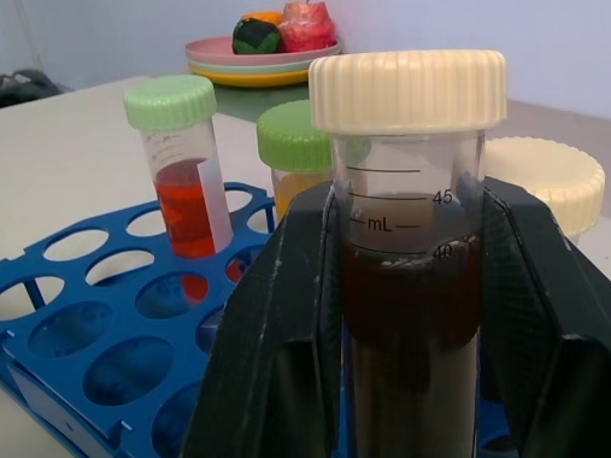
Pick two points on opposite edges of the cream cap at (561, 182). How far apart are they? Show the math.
Physical span ≈ 3.2 cm
Opposite edges: (502, 139), (600, 211)
Span in pixels = √((600 − 502)² + (211 − 139)²) = 122 px
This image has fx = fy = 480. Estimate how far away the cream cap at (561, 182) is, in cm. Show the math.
Depth = focal length × physical span ÷ span in pixels = 480 × 3.2 ÷ 122 = 12.6 cm
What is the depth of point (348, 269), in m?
0.082
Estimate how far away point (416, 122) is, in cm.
7.1
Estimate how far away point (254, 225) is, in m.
0.225
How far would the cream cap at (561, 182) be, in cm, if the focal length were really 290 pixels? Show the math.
Depth = focal length × physical span ÷ span in pixels = 290 × 3.2 ÷ 122 = 7.6 cm
